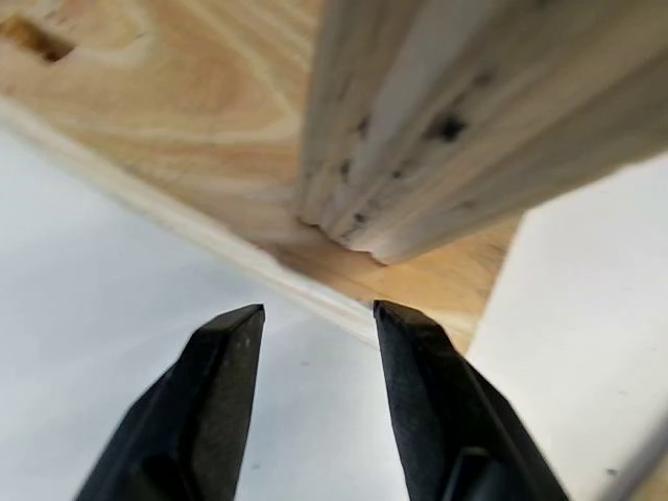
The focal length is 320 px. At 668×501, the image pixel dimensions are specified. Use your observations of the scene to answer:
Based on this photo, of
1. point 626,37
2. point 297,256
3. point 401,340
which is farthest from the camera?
point 297,256

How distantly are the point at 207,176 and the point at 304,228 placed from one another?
0.045m

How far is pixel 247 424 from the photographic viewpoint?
0.084 meters

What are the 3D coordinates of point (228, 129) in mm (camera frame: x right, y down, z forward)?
(-43, -64, 135)

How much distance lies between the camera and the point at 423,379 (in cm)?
6.4

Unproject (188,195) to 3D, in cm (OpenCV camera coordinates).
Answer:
(-5.6, -3.4, 12.8)

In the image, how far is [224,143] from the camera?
0.134 meters

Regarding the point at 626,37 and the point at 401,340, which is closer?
the point at 626,37

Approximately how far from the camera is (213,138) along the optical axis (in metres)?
0.134

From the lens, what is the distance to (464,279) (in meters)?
0.132

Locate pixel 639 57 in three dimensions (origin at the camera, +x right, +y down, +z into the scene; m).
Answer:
(0.041, -0.029, 0.040)

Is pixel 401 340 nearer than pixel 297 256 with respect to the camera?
Yes

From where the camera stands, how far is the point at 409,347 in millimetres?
71

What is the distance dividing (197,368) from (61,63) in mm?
161

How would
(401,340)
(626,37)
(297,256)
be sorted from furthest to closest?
(297,256) > (401,340) > (626,37)

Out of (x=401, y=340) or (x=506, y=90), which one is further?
(x=401, y=340)

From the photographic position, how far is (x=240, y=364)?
7.9 centimetres

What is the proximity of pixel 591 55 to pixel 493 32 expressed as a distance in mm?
13

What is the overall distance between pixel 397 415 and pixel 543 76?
72mm

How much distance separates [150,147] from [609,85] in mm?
145

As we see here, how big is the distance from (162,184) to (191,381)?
0.316 ft

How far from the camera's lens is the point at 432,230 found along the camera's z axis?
3.70 inches

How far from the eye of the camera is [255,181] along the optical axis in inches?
5.21
